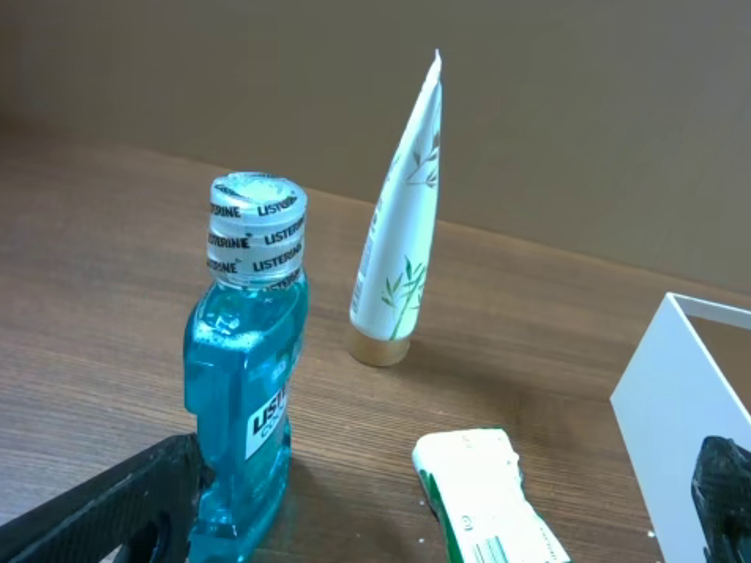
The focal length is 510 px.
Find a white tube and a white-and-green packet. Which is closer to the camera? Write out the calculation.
White tube: at (403, 216), depth ≈ 31.4 cm
White-and-green packet: at (481, 499), depth ≈ 25.6 cm
Depths: 25.6 < 31.4
Closer: white-and-green packet
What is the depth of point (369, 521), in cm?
26.7
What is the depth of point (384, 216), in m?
0.320
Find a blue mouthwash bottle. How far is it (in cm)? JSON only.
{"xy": [248, 374], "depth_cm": 17.2}
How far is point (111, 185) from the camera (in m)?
0.504
